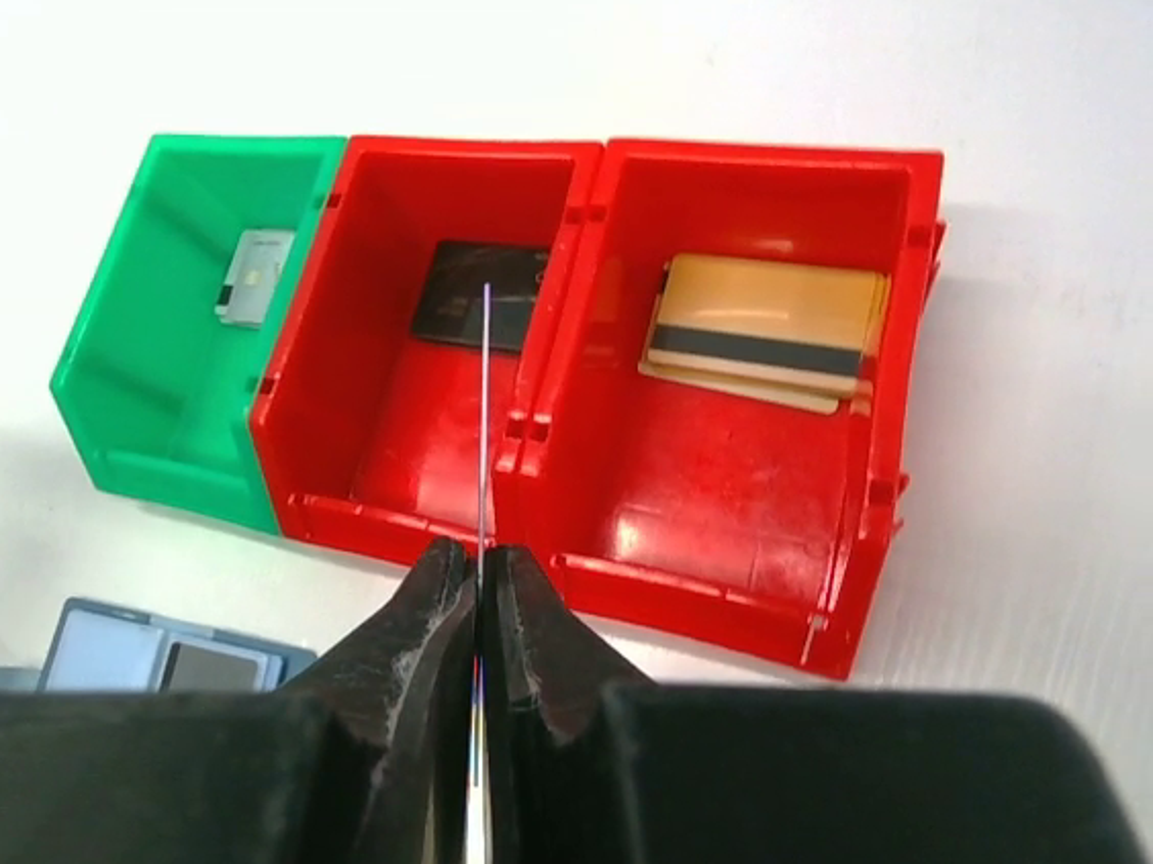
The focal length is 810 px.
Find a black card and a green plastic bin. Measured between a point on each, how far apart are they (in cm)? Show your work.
Black card: at (446, 317), depth ≈ 39.7 cm
Green plastic bin: at (156, 378), depth ≈ 42.1 cm
Gap in the image plane ≈ 15.7 cm
Depth gap = 42.1 - 39.7 = 2.4 cm
Total distance = sqrt(gap in the image plane^2 + depth gap^2) = sqrt(15.7^2 + 2.4^2) = 15.9 cm
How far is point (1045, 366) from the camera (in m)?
0.312
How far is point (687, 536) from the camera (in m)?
0.334
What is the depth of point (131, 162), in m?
0.527
